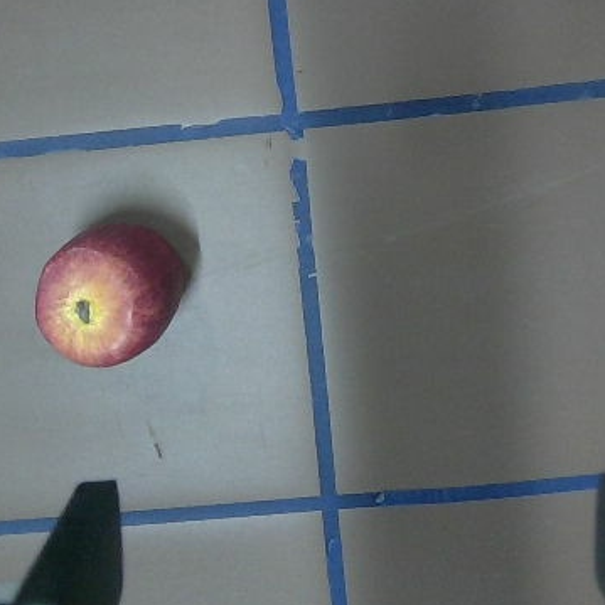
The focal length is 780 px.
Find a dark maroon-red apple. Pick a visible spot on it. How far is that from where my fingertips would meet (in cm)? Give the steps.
Where the fingertips would meet: pixel (353, 494), depth ≈ 16.0 cm
Dark maroon-red apple: pixel (110, 290), depth ≈ 39.9 cm
Ahead = object depth - fingertip depth = 39.9 - 16.0 = 23.9 cm
Right of the fingertips ≈ -10.5 cm
Down from the fingertips ≈ -1.8 cm
Total distance = √(ahead² + right² + down²) = √(23.9² + (-10.5)² + (-1.8)²) = 26.2 cm
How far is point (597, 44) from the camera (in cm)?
43.1
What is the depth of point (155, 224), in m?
0.458
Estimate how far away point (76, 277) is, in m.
0.401
